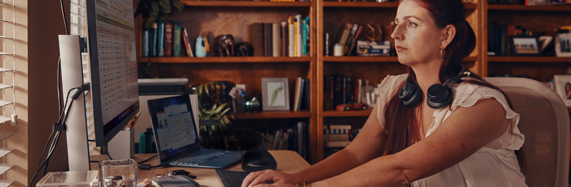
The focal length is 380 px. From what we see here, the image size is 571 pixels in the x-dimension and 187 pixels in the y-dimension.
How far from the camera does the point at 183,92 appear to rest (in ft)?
5.93

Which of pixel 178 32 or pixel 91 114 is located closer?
pixel 91 114

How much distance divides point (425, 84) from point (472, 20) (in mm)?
1922

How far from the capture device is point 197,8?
8.96 feet

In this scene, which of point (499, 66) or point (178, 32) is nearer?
point (178, 32)

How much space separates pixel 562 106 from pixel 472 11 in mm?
1930

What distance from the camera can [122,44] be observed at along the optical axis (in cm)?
106

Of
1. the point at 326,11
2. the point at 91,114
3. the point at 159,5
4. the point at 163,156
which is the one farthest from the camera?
the point at 326,11

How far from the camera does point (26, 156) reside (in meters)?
0.98

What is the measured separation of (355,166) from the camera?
125cm

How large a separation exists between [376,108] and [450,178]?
36 cm

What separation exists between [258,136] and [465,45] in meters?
1.68

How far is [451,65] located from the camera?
3.61 ft

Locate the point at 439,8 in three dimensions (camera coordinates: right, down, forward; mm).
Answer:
(427, -235, 1060)

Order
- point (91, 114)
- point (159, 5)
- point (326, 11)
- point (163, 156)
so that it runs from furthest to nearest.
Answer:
point (326, 11)
point (159, 5)
point (91, 114)
point (163, 156)

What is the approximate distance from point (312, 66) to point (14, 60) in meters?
1.86

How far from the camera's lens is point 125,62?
111cm

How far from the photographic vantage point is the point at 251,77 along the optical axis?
286 cm

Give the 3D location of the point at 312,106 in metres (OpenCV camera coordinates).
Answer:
(0.18, 0.09, 2.63)

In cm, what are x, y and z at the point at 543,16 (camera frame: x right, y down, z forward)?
(204, -61, 302)

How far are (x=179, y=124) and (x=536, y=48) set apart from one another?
107 inches

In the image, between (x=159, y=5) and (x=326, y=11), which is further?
(x=326, y=11)

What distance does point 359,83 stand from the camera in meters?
2.83
